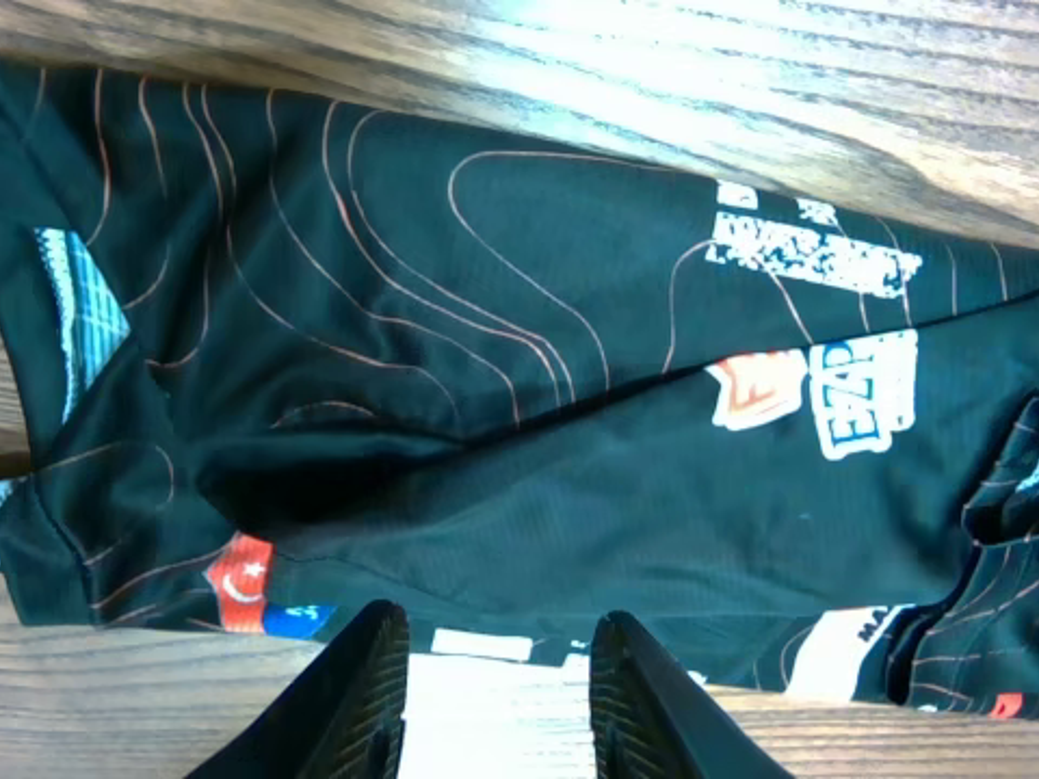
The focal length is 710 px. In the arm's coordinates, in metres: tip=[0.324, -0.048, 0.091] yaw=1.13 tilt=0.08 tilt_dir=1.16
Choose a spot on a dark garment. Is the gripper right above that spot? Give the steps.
Dark garment: pixel (375, 323)
Spot straight below the gripper: (471, 371)
Gap right in the image ≈ -0.022 m
Gap up in the image ≈ 0.015 m
Image right, in the arm's axes = (cos(yaw), sin(yaw)) = (cos(1.13), sin(1.13)) = (0.427, 0.904)
Image up, in the arm's axes = (-sin(yaw), cos(yaw)) = (-0.904, 0.427)
Move = gap right × image right + gap up × image up = -0.022 × (0.427, 0.904) + 0.015 × (-0.904, 0.427) = (-0.023, -0.013) m
Goal = tip + move = (0.324, -0.048) + (-0.023, -0.013) = (0.301, -0.061) m
Distance to move = √((-0.023)² + (-0.013)²) = 0.026 m
Lined up (within 0.02 m)? 0.026 ≥ 0.02, so no
